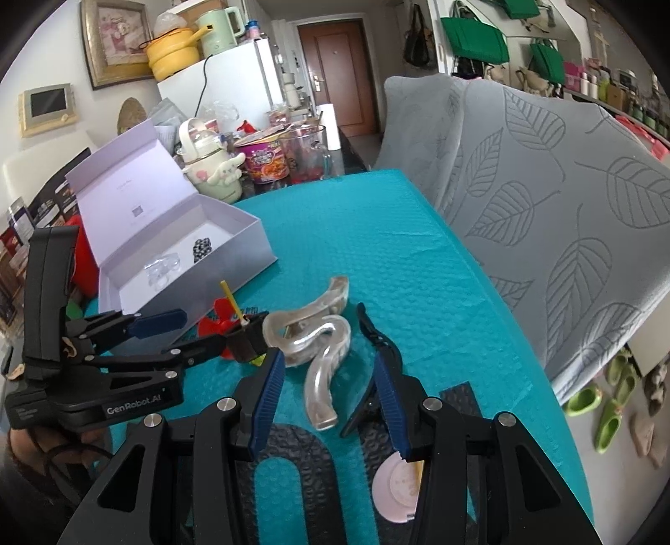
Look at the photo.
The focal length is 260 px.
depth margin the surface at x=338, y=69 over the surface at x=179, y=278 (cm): 249.4
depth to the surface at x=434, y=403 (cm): 7.5
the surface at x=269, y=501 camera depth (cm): 12.4
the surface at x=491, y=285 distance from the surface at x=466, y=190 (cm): 25.2
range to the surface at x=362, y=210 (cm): 33.0
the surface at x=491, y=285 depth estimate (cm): 20.2
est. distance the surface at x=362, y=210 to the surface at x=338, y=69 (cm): 381.7
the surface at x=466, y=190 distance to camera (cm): 37.4
